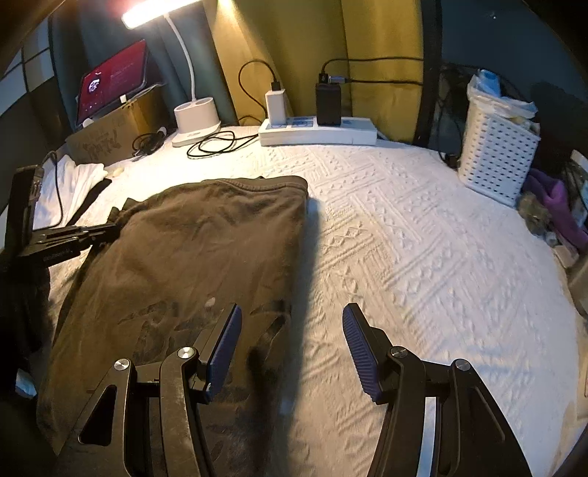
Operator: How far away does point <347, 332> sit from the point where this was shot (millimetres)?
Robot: Depth: 110 mm.
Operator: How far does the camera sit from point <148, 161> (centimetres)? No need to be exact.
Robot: About 36 cm from the camera.
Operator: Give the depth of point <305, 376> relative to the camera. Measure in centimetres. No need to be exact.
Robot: 13 cm, roughly.
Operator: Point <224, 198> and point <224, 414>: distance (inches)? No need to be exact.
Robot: 7 in
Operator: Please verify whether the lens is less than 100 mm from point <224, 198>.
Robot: Nope
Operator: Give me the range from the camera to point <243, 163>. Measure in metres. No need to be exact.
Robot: Looks like 0.30 m.
